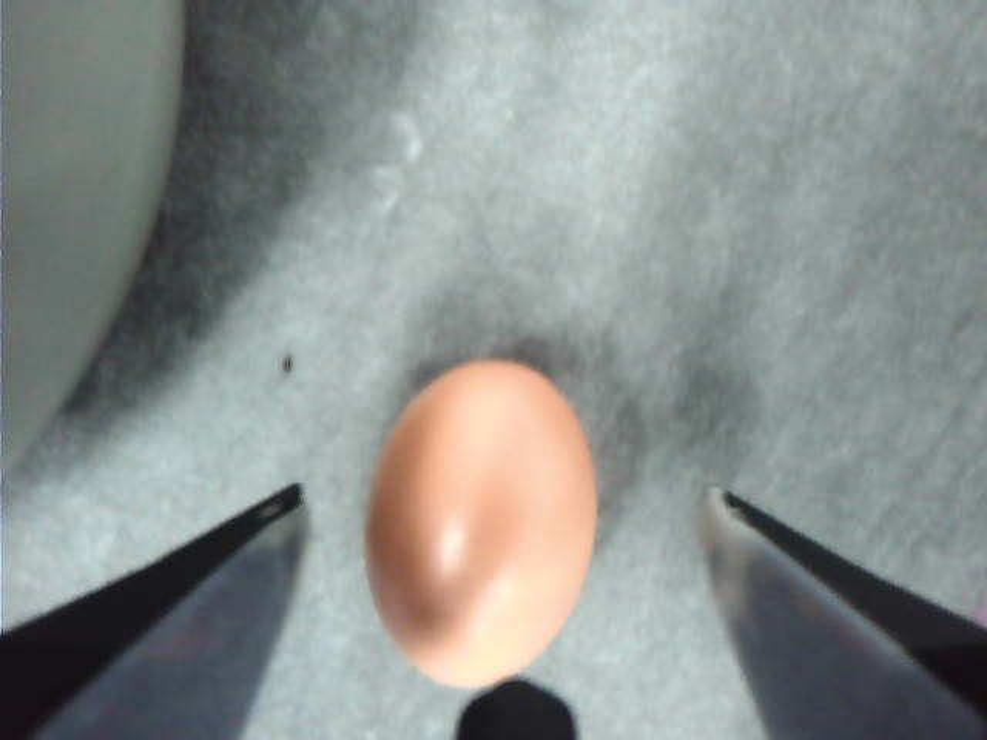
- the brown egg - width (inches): 1.6
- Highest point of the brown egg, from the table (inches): 1.4
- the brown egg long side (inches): 2.3
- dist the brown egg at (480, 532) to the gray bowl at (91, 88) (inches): 3.7
